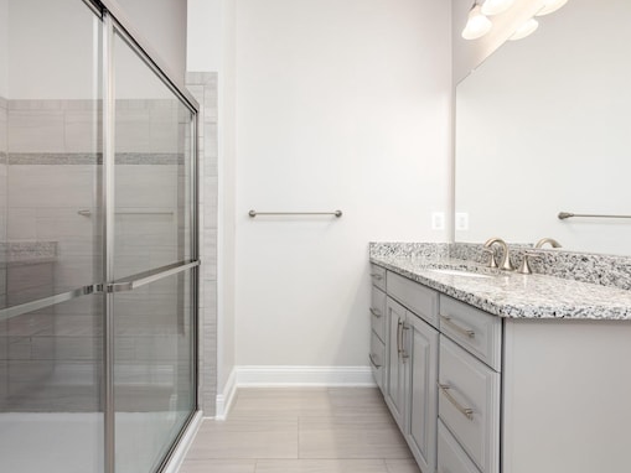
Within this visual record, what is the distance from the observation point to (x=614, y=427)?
83 centimetres

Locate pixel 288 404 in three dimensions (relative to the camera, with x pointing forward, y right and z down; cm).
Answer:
(199, -16, 95)

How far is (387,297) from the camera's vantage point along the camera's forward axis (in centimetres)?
185

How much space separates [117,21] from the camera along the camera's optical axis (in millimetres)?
1002

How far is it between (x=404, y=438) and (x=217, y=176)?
1.55m

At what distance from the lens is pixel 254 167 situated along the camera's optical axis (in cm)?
220

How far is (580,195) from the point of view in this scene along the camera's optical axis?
1277mm

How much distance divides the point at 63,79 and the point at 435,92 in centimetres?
208

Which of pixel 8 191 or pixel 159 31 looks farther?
pixel 159 31

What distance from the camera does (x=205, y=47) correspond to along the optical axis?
5.92 ft

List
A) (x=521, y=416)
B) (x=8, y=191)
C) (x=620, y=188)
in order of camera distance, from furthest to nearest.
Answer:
1. (x=620, y=188)
2. (x=521, y=416)
3. (x=8, y=191)

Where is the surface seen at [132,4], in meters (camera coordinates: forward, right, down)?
(2.18, -1.19, -1.51)

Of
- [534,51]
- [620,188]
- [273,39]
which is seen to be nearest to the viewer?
[620,188]

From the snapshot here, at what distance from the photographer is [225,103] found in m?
1.87

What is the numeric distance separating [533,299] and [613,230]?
1.74 feet

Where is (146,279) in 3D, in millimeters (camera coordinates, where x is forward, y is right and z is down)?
(1207, -599, 151)

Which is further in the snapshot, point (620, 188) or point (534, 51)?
point (534, 51)

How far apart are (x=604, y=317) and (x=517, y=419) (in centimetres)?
30

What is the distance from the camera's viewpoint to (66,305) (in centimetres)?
82

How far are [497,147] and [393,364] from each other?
1.19m

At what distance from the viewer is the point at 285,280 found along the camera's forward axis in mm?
2235

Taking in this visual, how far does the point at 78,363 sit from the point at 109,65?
32.6 inches

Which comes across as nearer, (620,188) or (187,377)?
(620,188)
